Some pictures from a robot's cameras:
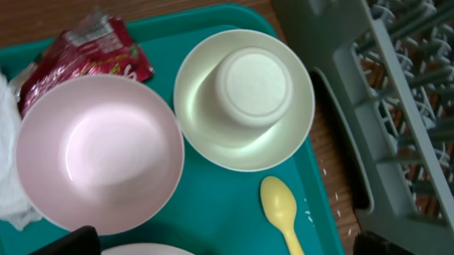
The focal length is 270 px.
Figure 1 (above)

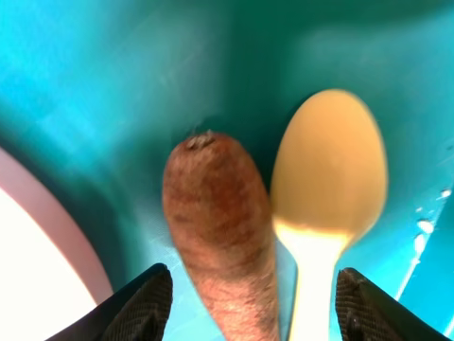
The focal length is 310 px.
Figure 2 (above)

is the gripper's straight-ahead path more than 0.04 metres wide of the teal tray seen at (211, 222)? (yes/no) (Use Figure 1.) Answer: yes
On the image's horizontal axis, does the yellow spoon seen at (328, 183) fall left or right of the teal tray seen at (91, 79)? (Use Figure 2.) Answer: right
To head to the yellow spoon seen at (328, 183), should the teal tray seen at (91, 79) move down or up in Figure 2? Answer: down
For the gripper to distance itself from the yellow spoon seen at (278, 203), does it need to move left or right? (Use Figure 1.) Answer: left
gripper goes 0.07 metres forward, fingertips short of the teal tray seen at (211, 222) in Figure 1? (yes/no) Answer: yes
